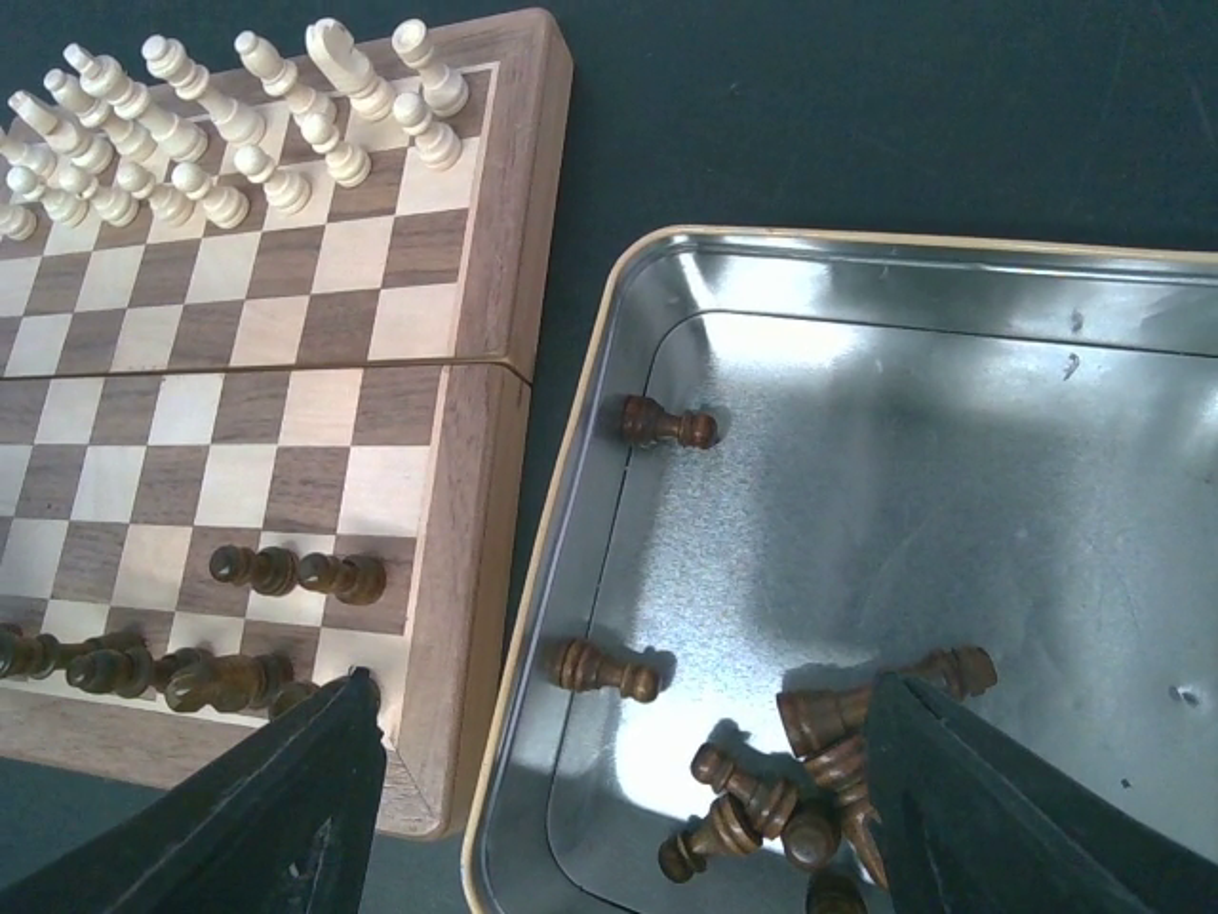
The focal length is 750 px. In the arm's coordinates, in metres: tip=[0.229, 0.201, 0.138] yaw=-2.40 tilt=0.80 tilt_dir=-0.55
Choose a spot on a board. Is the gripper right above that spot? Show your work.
Board: at (301, 381)
Going straight down, the gripper lands at: (743, 704)
Gap right in the image ~ -0.146 m
Gap up in the image ~ 0.109 m
Image right, in the arm's axes = (cos(yaw), sin(yaw)) = (cos(-2.40), sin(-2.40)) = (-0.737, -0.675)
Image up, in the arm's axes = (-sin(yaw), cos(yaw)) = (0.675, -0.737)
Move = gap right * image right + gap up * image up = -0.146 * (-0.737, -0.675) + 0.109 * (0.675, -0.737) = (0.181, 0.018) m
New position = tip + move = (0.229, 0.201) + (0.181, 0.018) = (0.410, 0.219) m
Distance to move = sqrt(0.181**2 + 0.018**2) = 0.182 m
Lined up (within 0.02 m)? 0.182 >= 0.02, so no
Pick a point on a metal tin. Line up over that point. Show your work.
Metal tin: at (965, 456)
Going straight down, the gripper lands at: (743, 704)
Gap right in the image ~ 0.067 m
Gap up in the image ~ 0.067 m
Image right, in the arm's axes = (cos(yaw), sin(yaw)) = (cos(-2.40), sin(-2.40)) = (-0.737, -0.675)
Image up, in the arm's axes = (-sin(yaw), cos(yaw)) = (0.675, -0.737)
Move = gap right * image right + gap up * image up = 0.067 * (-0.737, -0.675) + 0.067 * (0.675, -0.737) = (-0.004, -0.095) m
New position = tip + move = (0.229, 0.201) + (-0.004, -0.095) = (0.225, 0.106) m
Distance to move = sqrt((-0.004)**2 + (-0.095)**2) = 0.095 m
Lined up to begin with (within 0.02 m)? 0.095 >= 0.02, so no
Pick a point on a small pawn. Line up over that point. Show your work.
Small pawn: at (438, 141)
Going straight down, the gripper lands at: (743, 704)
Gap right in the image ~ -0.091 m
Gap up in the image ~ 0.189 m
Image right, in the arm's axes = (cos(yaw), sin(yaw)) = (cos(-2.40), sin(-2.40)) = (-0.737, -0.675)
Image up, in the arm's axes = (-sin(yaw), cos(yaw)) = (0.675, -0.737)
Move = gap right * image right + gap up * image up = -0.091 * (-0.737, -0.675) + 0.189 * (0.675, -0.737) = (0.195, -0.078) m
New position = tip + move = (0.229, 0.201) + (0.195, -0.078) = (0.424, 0.123) m
Distance to move = sqrt(0.195**2 + (-0.078)**2) = 0.210 m
Lined up to begin with (within 0.02 m)? 0.210 >= 0.02, so no
